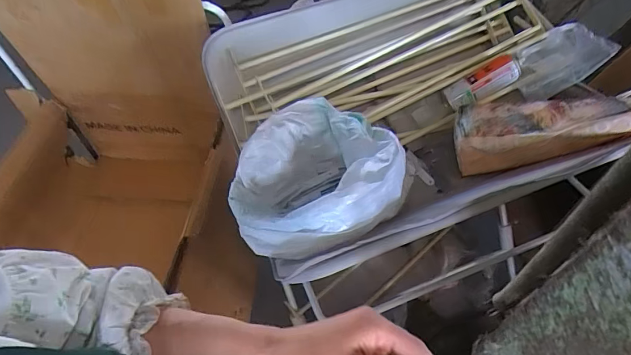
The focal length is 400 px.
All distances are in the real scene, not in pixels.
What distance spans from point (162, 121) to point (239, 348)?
4.294 ft

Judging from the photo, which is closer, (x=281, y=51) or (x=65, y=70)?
(x=281, y=51)

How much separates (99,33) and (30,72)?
40.9cm

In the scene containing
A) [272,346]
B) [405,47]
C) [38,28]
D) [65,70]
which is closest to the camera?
[272,346]

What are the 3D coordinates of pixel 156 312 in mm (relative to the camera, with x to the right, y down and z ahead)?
(-136, 115, 342)

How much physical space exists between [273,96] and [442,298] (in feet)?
2.890

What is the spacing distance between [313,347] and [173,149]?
1.433 m

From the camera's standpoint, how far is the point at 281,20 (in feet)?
3.249

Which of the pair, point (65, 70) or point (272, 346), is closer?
point (272, 346)

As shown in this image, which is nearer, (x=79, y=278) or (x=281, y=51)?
(x=79, y=278)

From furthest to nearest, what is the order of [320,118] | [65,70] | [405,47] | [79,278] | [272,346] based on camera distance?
[65,70]
[405,47]
[320,118]
[79,278]
[272,346]

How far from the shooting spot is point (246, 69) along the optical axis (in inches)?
38.12

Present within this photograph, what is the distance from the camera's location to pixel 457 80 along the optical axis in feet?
2.994

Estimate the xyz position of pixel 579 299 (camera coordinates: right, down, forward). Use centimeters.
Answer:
(6.6, 3.1, 10.1)

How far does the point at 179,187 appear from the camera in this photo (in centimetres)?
155.1

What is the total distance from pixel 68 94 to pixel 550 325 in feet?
5.237

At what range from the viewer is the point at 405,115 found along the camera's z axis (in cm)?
90.8

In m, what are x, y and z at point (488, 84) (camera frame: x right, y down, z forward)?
(0.374, -0.200, 0.862)

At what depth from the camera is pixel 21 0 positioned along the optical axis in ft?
3.468

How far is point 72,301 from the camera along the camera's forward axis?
32.4 centimetres

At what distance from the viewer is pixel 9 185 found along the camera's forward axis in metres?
1.572

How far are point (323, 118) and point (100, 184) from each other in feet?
4.193

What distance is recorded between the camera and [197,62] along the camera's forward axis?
121.6 cm
